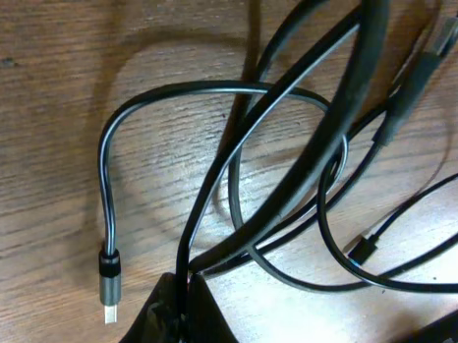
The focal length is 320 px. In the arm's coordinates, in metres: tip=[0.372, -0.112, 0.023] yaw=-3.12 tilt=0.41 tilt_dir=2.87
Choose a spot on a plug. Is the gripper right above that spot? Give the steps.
Plug: pixel (108, 260)
Spot straight below the gripper: (152, 220)
Error right in the image ~ -0.018 m
Error up in the image ~ -0.012 m
Image right, in the arm's axes = (cos(yaw), sin(yaw)) = (cos(-3.12), sin(-3.12)) = (-1.000, -0.022)
Image up, in the arm's axes = (-sin(yaw), cos(yaw)) = (0.022, -1.000)
Move = error right * image right + error up * image up = -0.018 * (-1.000, -0.022) + (-0.012) * (0.022, -1.000) = (0.018, 0.012) m
New position = tip + move = (0.372, -0.112) + (0.018, 0.012) = (0.390, -0.100) m
Length of the move = sqrt(0.018**2 + 0.012**2) = 0.022 m
Lined up (within 0.02 m)? 0.022 >= 0.02, so no
